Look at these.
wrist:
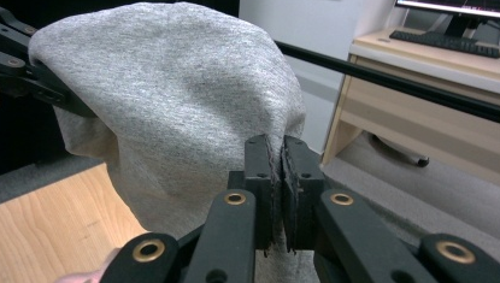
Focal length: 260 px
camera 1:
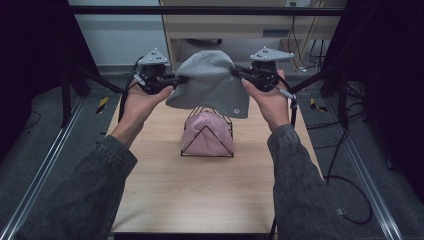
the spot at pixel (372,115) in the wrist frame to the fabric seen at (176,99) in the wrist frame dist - 52.4 inches
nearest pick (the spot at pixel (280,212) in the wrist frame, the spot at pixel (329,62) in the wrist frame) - the spot at pixel (280,212) in the wrist frame
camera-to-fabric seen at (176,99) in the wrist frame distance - 4.9 inches
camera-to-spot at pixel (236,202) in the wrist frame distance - 2.8 inches
